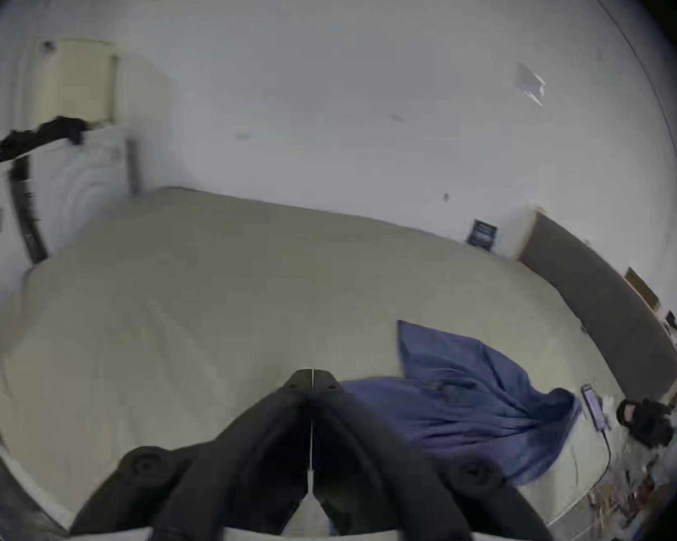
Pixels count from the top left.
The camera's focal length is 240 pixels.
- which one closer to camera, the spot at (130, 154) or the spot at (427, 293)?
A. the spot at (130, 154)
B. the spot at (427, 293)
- B
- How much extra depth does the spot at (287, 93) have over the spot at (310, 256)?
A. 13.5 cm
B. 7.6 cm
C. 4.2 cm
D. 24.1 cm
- A
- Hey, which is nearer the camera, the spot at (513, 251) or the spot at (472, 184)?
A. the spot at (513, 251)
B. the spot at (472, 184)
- B
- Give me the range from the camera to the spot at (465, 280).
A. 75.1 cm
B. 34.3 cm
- A
